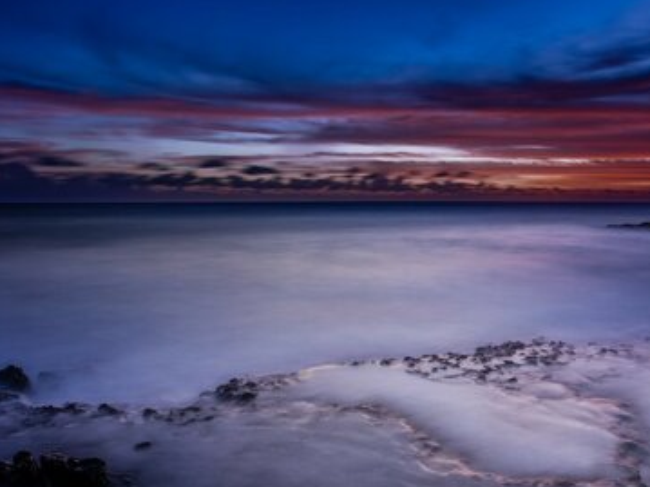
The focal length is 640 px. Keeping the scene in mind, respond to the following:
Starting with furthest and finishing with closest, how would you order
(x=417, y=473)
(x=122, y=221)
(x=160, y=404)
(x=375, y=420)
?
(x=122, y=221), (x=160, y=404), (x=375, y=420), (x=417, y=473)

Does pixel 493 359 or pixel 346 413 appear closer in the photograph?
pixel 346 413

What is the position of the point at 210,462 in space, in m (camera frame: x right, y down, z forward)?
(-0.95, 1.87, 5.52)

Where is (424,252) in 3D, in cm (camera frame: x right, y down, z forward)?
(499, 47, 3149)

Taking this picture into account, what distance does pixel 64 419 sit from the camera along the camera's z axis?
6871 mm

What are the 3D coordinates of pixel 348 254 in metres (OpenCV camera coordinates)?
(1.19, 0.55, 30.79)

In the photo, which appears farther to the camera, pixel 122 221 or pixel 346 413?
pixel 122 221

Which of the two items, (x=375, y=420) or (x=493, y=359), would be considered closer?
(x=375, y=420)

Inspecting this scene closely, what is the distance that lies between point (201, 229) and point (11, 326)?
4948 centimetres

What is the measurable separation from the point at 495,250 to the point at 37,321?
963 inches

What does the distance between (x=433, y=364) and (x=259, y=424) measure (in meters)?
2.87

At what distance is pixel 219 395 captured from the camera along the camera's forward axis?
293 inches

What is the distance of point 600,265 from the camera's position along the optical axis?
23.4 m

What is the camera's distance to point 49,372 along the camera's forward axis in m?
9.27

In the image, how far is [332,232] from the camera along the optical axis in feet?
180

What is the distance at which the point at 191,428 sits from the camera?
640 cm

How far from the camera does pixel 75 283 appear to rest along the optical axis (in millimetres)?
19811

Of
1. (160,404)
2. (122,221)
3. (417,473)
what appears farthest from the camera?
(122,221)

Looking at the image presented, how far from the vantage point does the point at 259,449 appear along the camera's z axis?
18.8ft

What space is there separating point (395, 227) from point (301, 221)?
61.8 ft

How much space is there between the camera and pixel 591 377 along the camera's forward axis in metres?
7.44

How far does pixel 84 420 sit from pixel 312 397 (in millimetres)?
2323

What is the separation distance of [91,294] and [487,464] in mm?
14331
